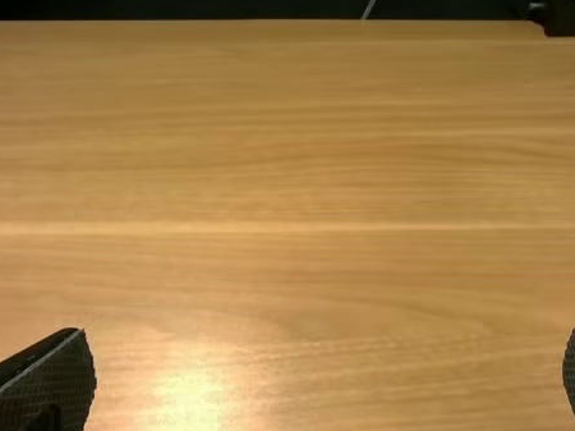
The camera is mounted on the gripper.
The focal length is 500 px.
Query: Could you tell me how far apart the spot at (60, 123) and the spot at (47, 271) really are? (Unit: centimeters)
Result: 17.0 cm
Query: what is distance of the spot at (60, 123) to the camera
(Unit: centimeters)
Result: 41.9 cm
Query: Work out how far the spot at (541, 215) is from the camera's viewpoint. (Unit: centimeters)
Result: 31.4 cm
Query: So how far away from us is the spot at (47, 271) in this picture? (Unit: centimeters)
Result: 29.8 cm
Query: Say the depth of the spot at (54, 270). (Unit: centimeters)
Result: 29.9 cm
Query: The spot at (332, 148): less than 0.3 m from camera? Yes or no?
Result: No
